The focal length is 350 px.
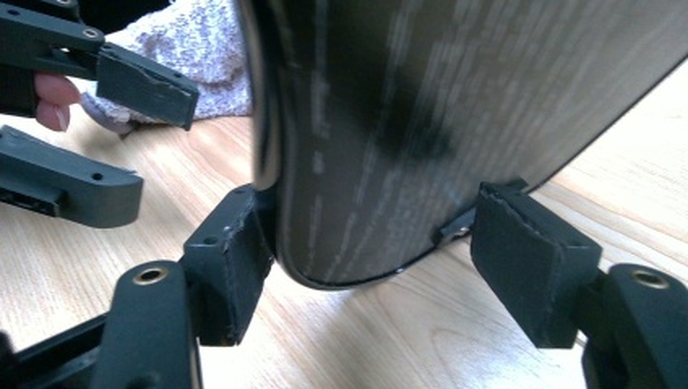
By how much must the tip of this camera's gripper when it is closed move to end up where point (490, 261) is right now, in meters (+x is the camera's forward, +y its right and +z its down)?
(-0.018, 0.031, 0.010)

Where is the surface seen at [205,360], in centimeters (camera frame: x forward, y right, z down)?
(13.1, -5.1, 6.2)

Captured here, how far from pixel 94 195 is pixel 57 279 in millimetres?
83

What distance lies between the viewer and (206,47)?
0.21m

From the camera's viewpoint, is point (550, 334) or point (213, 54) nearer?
point (550, 334)

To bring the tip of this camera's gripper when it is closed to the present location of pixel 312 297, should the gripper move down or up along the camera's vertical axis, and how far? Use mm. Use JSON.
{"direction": "down", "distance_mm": 35}

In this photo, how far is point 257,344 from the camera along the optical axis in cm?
13.5

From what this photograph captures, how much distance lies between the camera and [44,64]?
14.2 centimetres

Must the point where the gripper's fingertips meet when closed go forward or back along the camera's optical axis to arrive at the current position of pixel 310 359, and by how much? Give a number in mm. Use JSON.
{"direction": "forward", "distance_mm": 19}

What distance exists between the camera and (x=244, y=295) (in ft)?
0.25

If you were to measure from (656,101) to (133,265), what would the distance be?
13.00 inches

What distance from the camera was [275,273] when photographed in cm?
15.6

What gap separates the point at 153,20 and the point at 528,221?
222 millimetres

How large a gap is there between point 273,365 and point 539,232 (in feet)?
0.34

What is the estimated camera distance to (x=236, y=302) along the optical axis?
2.82 inches

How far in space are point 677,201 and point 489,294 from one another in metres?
0.12

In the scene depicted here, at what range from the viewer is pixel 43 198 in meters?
0.10

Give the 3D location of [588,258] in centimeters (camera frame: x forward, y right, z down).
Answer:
(6.9, 4.9, 1.2)

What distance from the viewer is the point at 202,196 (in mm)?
189

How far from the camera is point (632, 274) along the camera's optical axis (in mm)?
65

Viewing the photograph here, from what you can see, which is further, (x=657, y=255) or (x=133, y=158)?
(x=133, y=158)

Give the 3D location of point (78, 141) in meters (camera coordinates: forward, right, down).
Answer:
(0.225, -0.170, -0.035)

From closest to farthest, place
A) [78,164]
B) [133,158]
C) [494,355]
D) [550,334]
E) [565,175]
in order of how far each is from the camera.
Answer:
[550,334]
[78,164]
[494,355]
[565,175]
[133,158]

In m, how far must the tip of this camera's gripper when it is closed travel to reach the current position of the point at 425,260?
0.06

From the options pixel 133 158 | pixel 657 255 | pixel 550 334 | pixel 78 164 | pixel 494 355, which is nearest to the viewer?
pixel 550 334

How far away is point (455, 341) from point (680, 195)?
14.9 cm

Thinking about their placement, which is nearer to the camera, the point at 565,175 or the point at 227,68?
the point at 565,175
